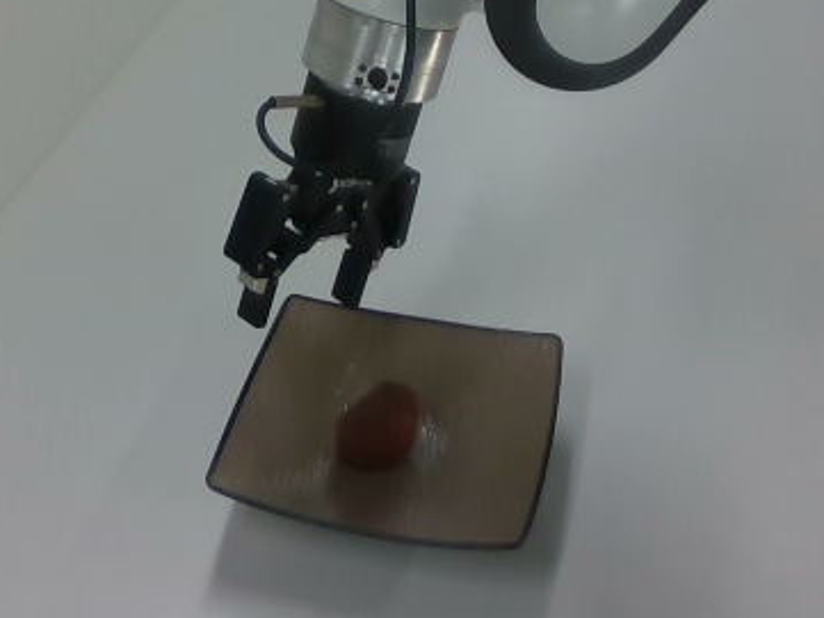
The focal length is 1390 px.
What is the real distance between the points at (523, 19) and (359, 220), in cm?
22.2
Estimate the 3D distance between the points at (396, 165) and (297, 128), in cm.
6.5
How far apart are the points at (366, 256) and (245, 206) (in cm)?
12.4
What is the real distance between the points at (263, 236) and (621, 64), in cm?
23.8
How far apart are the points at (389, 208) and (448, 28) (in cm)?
16.1
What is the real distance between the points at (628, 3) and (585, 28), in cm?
2.5
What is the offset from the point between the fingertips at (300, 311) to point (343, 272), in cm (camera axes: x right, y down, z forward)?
3.1, -2.5, 2.5
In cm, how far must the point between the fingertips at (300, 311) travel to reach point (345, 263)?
5.1
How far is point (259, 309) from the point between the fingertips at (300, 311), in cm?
5.2
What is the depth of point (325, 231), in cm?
88.0
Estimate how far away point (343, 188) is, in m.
0.882
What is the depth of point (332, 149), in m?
0.848
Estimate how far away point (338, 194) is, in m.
0.881
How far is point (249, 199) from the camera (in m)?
0.855
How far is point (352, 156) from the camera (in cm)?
84.6
